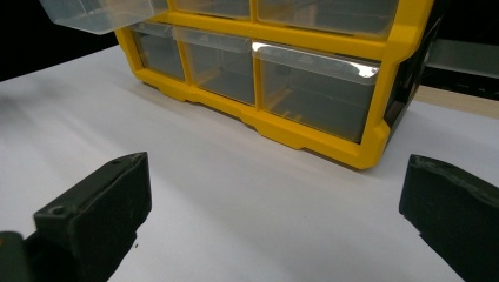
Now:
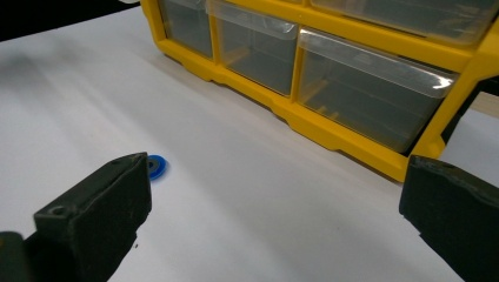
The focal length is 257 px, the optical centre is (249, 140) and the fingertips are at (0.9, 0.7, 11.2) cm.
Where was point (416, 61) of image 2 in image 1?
[349, 57]
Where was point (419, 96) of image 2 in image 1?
[357, 87]
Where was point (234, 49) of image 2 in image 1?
[205, 71]
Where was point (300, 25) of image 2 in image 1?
[252, 38]
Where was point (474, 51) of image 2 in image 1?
[386, 40]
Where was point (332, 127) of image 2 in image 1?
[296, 128]
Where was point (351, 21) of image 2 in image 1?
[293, 30]
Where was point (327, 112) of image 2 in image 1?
[291, 115]
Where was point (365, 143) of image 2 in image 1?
[325, 138]
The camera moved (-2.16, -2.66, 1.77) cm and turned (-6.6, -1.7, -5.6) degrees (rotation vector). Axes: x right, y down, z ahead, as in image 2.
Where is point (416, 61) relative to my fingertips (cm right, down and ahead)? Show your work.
Same point in image 1: (349, 57)
Lens distortion: small
Without the rotation = (349, 57) rotated by (6.6, 1.7, 5.6) degrees = (372, 33)
Disparity in x = 372 - 416 = -44 px
Pixels from centre = 372 - 249 = 123 px
Depth = (focal length * move right - pixels from centre * move ahead) / disparity = (257 * (-2.16) - 123 * 1.77) / (-44) = (-555.12 - 217.71) / (-44) = -772.83 / (-44) = 17.6 cm
Right of the camera ~ 11.6 cm
Down from the camera ~ -5.5 cm
From the fingertips = (right, down, depth) - fingertips = (11.6, -5.5, 17.6) - (0.9, 0.7, 11.2) = (10.7, -6.2, 6.4) cm
If I closed now, would that point be between the fingertips? no
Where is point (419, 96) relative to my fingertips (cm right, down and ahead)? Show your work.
Same point in image 1: (357, 87)
Lens distortion: small
Without the rotation = (357, 87) rotated by (6.6, 1.7, 5.6) degrees = (376, 66)
Disparity in x = 376 - 419 = -43 px
Pixels from centre = 376 - 249 = 127 px
Depth = (focal length * move right - pixels from centre * move ahead) / disparity = (257 * (-2.16) - 127 * 1.77) / (-43) = (-555.12 - 224.79) / (-43) = -779.91 / (-43) = 18.1 cm
Right of the camera = (x - centre x) * depth / focal length = (419 - 249) * 18.1 / 257 = 12.0 cm
Down from the camera = (y - centre y) * depth / focal length = (96 - 140) * 18.1 / 257 = -3.1 cm
From the fingertips = (right, down, depth) - fingertips = (12.0, -3.1, 18.1) - (0.9, 0.7, 11.2) = (11.1, -3.8, 6.9) cm
If I closed now, would that point be between the fingertips? no
